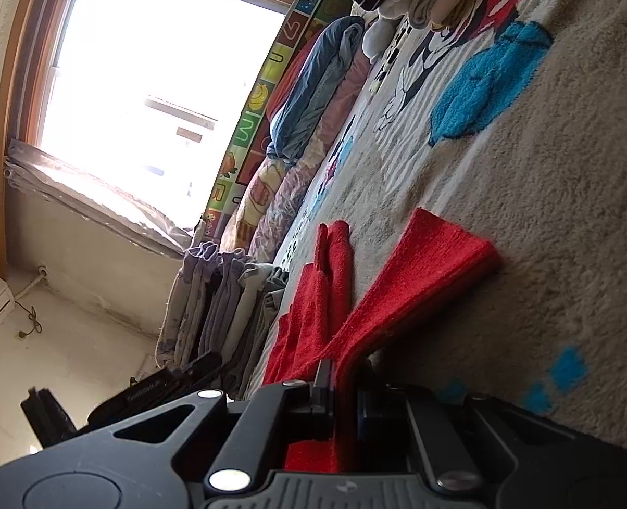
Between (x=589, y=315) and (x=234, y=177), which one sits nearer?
(x=589, y=315)

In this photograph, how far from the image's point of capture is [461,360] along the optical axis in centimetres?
10.6

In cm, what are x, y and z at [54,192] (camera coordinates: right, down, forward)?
(-151.0, -38.0, 187.8)

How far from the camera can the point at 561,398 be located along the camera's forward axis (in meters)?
0.064

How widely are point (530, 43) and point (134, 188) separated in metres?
2.201

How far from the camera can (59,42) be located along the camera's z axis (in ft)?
5.420

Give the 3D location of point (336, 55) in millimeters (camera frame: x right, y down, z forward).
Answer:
(64, -654, 1157)

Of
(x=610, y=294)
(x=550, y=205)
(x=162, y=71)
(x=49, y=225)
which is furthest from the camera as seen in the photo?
(x=49, y=225)

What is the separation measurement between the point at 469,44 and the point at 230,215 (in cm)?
181.1

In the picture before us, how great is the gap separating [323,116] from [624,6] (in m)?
1.220

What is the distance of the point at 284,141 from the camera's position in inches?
51.78

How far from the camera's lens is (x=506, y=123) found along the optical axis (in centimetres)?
13.1

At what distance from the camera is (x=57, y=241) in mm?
2186

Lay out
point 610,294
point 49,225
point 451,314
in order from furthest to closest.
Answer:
1. point 49,225
2. point 451,314
3. point 610,294

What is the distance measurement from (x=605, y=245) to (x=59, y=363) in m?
2.602

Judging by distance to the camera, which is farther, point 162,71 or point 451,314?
point 162,71

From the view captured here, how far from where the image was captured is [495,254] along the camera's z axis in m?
0.106

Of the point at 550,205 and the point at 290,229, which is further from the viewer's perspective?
the point at 290,229

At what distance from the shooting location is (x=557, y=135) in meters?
0.096

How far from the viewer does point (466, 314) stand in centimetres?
11.1

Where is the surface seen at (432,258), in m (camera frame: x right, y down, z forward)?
(0.038, 0.001, 0.122)

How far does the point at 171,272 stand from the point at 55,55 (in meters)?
1.552

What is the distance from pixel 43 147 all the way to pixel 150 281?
1.148m
